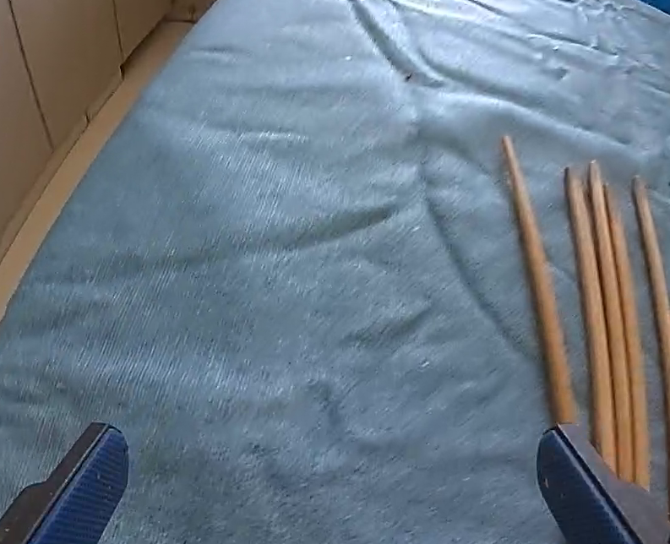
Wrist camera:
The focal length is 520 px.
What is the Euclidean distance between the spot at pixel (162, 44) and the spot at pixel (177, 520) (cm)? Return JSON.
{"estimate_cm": 168.0}
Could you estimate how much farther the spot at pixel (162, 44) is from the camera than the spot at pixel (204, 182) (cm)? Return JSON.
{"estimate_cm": 129.6}
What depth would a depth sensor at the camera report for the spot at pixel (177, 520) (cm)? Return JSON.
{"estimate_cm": 14.2}
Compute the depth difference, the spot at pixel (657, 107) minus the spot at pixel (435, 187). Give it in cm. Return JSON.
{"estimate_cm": 9.1}
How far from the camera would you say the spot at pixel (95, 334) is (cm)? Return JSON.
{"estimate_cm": 17.2}
